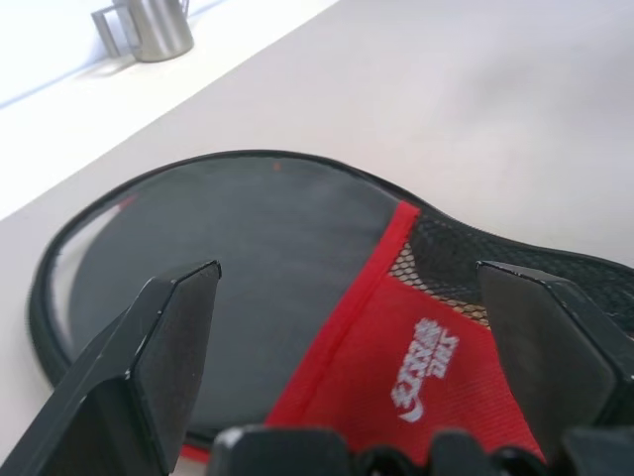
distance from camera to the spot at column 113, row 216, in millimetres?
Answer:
I'd estimate 228 mm.
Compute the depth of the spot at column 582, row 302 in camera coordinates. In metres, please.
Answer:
It's roughly 0.072 m from the lens.
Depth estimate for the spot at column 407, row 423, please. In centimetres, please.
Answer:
The depth is 12.1 cm.
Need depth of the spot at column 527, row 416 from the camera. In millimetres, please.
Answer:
Its depth is about 81 mm.
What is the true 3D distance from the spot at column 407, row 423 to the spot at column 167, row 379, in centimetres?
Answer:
I get 8.3 cm.
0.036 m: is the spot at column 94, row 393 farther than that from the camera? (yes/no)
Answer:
Yes
